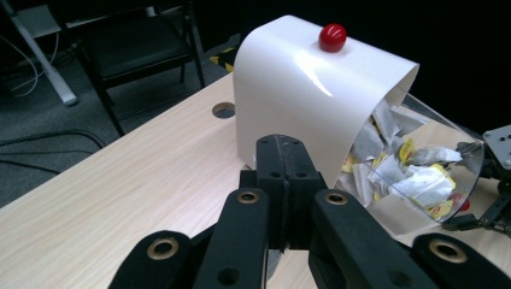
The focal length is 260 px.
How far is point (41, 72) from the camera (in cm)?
173.6
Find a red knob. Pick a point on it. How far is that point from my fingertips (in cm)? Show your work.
Where the fingertips would meet: at (277, 162), depth ≈ 11.4 cm
Red knob: at (334, 34), depth ≈ 24.1 cm
Ahead = object depth − fingertip depth = 24.1 − 11.4 = 12.7 cm
Right of the fingertips ≈ 6.3 cm
Down from the fingertips ≈ -11.0 cm
Straight-line distance = √(ahead² + right² + down²) = √(12.7² + 6.3² + (-11.0)²) = 17.9 cm
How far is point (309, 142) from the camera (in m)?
0.266
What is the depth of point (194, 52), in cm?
115.5
